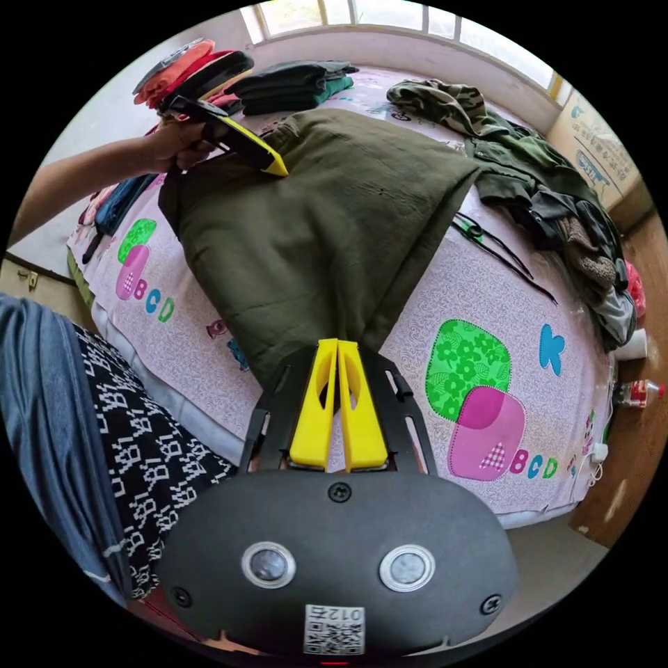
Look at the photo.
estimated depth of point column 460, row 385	0.239 m.
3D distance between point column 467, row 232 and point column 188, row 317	0.505 m.
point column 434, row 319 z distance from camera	0.258 m.
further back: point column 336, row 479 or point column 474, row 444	Point column 474, row 444.
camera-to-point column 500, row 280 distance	0.259 m.
